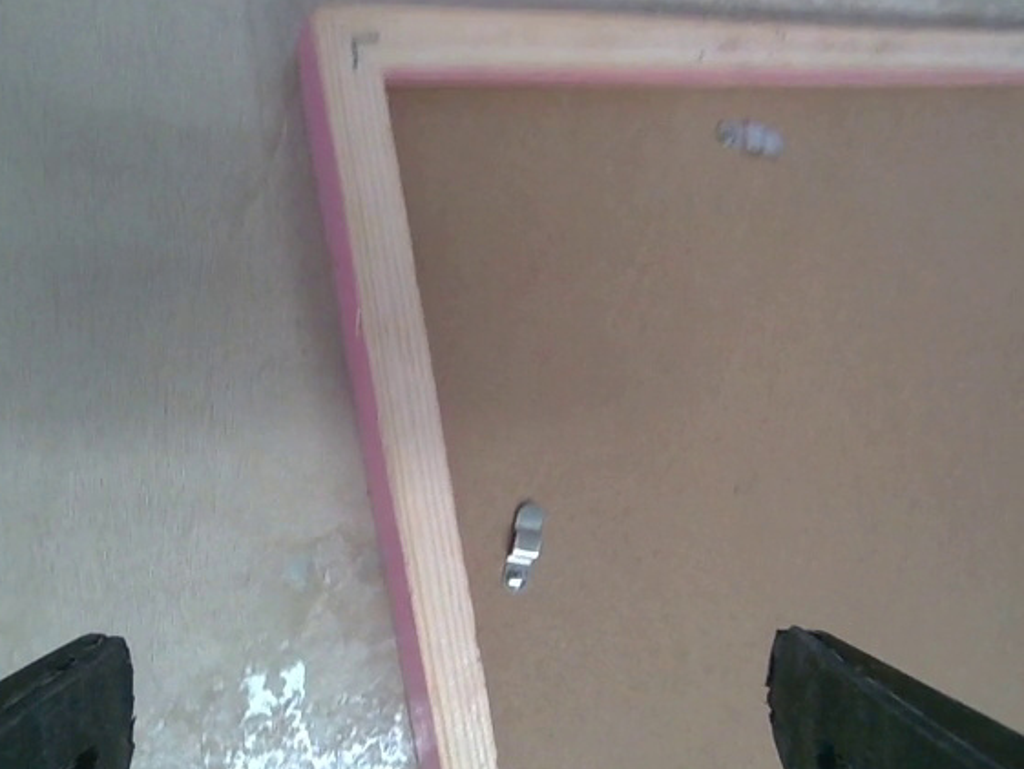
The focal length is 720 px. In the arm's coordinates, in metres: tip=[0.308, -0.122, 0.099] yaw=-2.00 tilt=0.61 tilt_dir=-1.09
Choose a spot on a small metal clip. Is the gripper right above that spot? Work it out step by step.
Small metal clip: pixel (532, 516)
Going straight down, the gripper lands at: (312, 568)
Error right in the image ≈ 0.058 m
Error up in the image ≈ 0.011 m
Image right, in the arm's axes = (cos(yaw), sin(yaw)) = (cos(-2.00), sin(-2.00)) = (-0.416, -0.909)
Image up, in the arm's axes = (-sin(yaw), cos(yaw)) = (0.909, -0.416)
Move = error right * image right + error up * image up = 0.058 * (-0.416, -0.909) + 0.011 * (0.909, -0.416) = (-0.014, -0.057) m
Target = tip + move = (0.308, -0.122) + (-0.014, -0.057) = (0.294, -0.179) m
Length of the move = sqrt((-0.014)^2 + (-0.057)^2) = 0.059 m
Lined up (within 0.02 m)? 0.059 >= 0.02, so no
